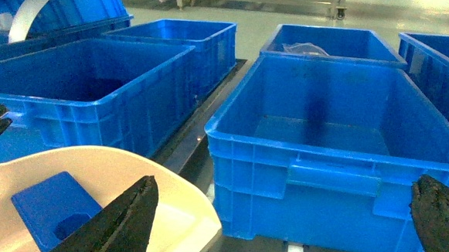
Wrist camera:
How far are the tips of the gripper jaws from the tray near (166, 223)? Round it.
8 in
